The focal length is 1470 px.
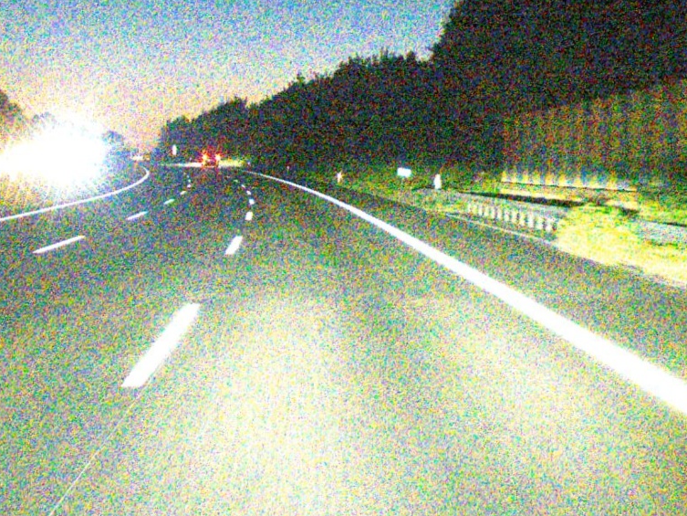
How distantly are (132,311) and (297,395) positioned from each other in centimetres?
647

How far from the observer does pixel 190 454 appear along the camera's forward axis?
8.18m

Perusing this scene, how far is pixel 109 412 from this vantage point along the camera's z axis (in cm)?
954

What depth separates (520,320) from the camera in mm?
15614

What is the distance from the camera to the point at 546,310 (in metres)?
16.8

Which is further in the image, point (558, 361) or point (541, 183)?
point (541, 183)

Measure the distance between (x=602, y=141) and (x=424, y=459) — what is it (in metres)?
29.6

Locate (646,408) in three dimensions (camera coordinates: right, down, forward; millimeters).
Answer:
(2014, 951, 9856)

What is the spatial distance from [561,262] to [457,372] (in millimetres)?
13985

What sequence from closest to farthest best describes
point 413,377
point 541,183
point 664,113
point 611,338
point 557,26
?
1. point 413,377
2. point 611,338
3. point 664,113
4. point 541,183
5. point 557,26

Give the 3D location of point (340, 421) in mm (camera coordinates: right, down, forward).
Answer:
(-15, 962, 9218)

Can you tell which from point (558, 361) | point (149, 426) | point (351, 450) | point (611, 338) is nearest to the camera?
point (351, 450)

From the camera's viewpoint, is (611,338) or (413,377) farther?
(611,338)

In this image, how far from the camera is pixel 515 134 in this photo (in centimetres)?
4863

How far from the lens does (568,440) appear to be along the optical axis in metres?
8.74

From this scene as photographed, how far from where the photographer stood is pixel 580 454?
27.2ft

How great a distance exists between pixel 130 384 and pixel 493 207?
118 ft

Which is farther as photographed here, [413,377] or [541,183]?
[541,183]

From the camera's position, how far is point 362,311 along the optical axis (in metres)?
16.7

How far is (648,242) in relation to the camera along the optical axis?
2572 cm

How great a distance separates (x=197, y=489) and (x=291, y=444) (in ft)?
4.32

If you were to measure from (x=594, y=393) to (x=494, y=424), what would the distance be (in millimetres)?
1464

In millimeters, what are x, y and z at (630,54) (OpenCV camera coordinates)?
(9892, -6687, 50361)
